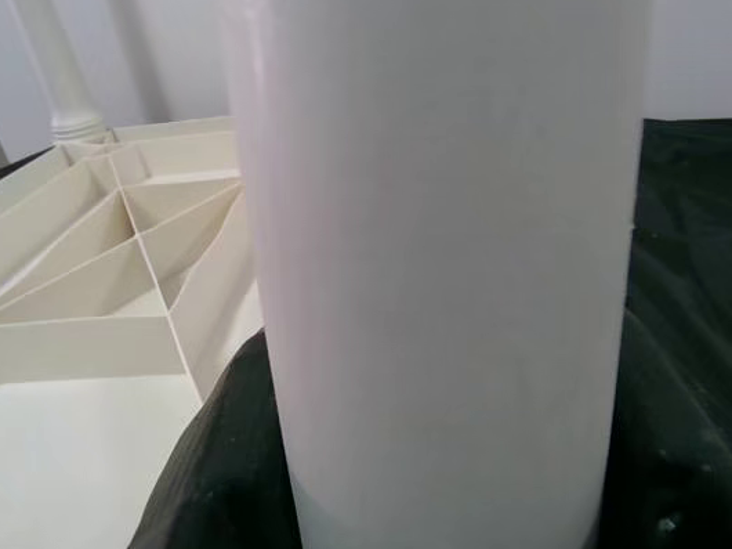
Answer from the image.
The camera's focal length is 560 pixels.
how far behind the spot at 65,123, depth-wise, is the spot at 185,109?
Around 8.4 centimetres
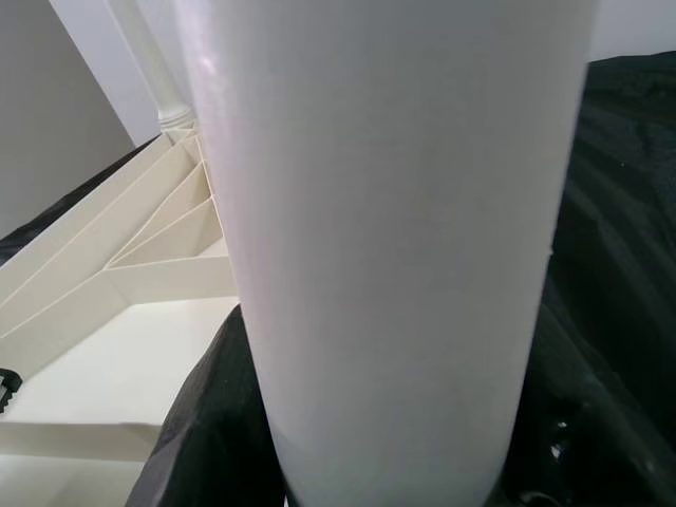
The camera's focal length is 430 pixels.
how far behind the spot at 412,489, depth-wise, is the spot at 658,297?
Around 21.9 centimetres
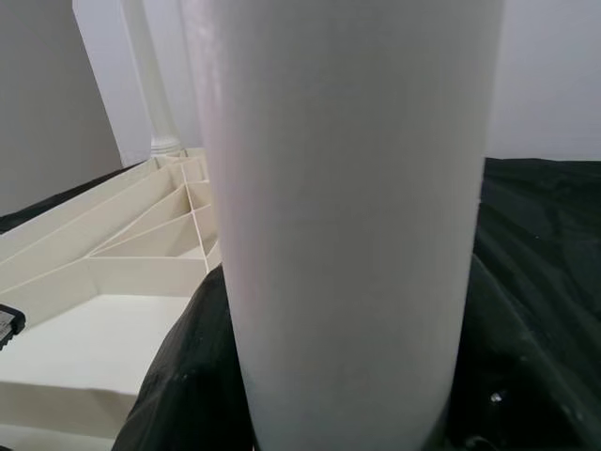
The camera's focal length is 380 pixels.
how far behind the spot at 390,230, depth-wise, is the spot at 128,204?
Around 40.9 centimetres
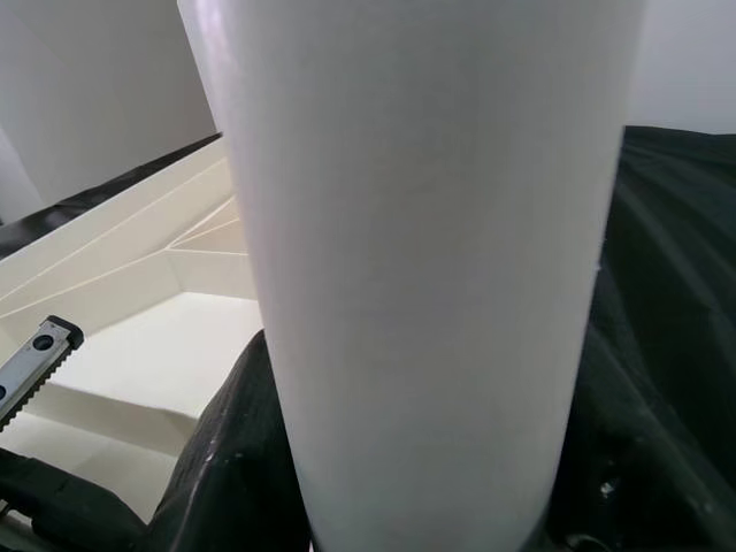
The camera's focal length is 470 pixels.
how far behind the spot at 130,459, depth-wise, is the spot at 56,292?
Around 10.7 centimetres
